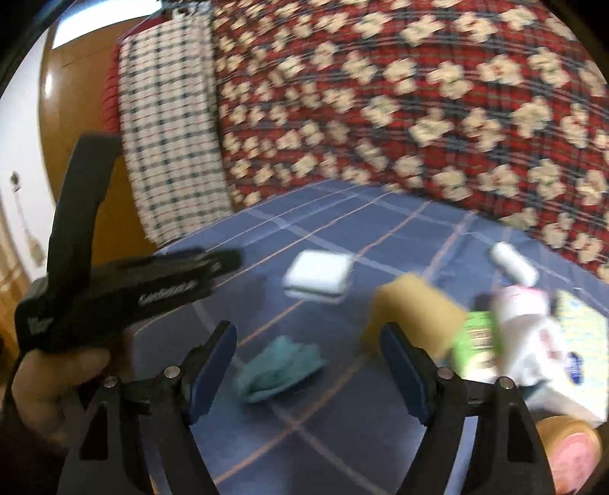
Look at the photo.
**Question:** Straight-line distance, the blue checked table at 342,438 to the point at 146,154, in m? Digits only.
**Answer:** 0.993

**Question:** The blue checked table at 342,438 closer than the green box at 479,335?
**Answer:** yep

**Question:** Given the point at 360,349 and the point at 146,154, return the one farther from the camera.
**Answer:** point at 146,154

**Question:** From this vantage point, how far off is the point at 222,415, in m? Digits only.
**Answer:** 0.139

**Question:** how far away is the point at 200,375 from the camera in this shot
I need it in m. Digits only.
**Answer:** 0.070

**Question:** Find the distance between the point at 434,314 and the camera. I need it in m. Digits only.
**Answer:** 0.134

